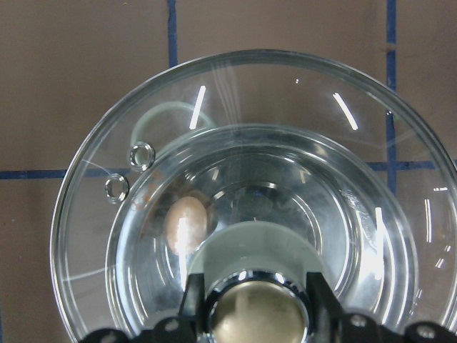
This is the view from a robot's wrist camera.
(1) How wide do my fingers need to spread to hold the egg? Tell me briefly.
Solution: I'd put it at 36 millimetres.
(2) What is the longest dimension of the egg? Tell me briefly.
Solution: around 51 millimetres
(3) please estimate depth for the egg
Tell me briefly.
Solution: About 285 millimetres from the camera.
